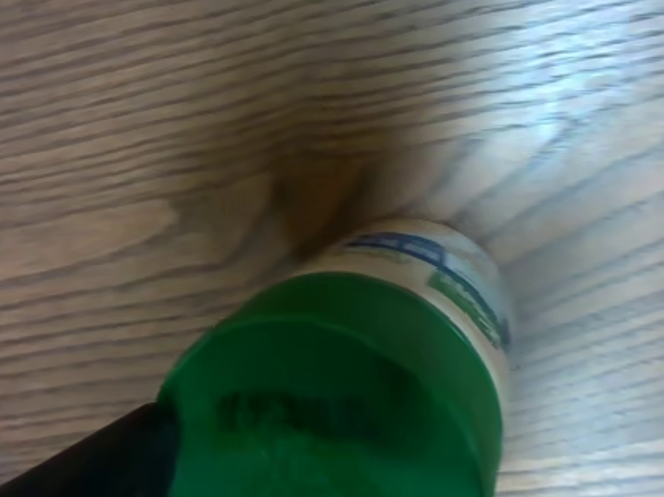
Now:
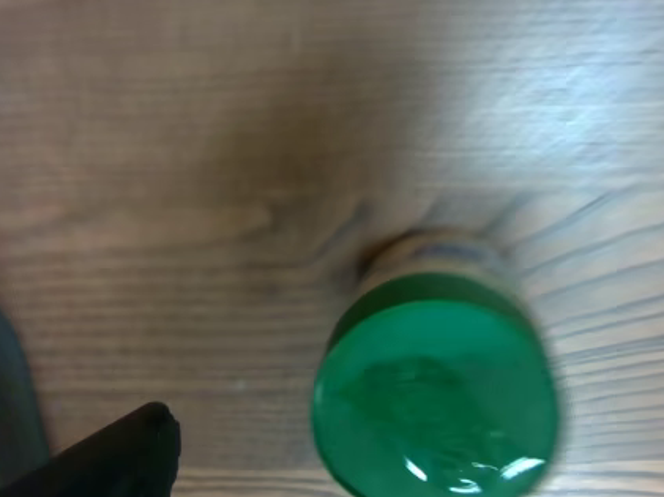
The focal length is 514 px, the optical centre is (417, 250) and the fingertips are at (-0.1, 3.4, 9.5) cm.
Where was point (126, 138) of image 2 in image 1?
out of view
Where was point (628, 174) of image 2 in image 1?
[603, 90]
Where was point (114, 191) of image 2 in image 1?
out of view
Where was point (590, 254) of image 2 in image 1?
[565, 201]
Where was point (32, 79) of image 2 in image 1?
out of view
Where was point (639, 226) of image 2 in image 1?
[626, 154]
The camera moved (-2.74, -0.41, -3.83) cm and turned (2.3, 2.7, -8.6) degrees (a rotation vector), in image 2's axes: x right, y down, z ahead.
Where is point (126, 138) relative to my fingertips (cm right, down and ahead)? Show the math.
Same point in image 1: out of view, so can't triangulate
Estimated depth ≈ 20.2 cm
Right of the camera = (x − centre x) × depth / focal length = (126 − 417) × 20.2 / 514 = -11.4 cm
Down from the camera = (y − centre y) × depth / focal length = (138 − 250) × 20.2 / 514 = -4.4 cm
Offset = (right, down, depth) − fingertips = (-11.4, -4.4, 20.2) − (-0.1, 3.4, 9.5) = (-11.3, -7.8, 10.7) cm
Between the fingers? no
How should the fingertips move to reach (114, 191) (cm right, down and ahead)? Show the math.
Same point in image 1: out of view, so can't triangulate
Estimated depth ≈ 20.8 cm
Right of the camera = (x − centre x) × depth / focal length = (114 − 417) × 20.8 / 514 = -12.3 cm
Down from the camera = (y − centre y) × depth / focal length = (191 − 250) × 20.8 / 514 = -2.4 cm
Offset = (right, down, depth) − fingertips = (-12.3, -2.4, 20.8) − (-0.1, 3.4, 9.5) = (-12.2, -5.8, 11.3) cm
Between the fingers? no
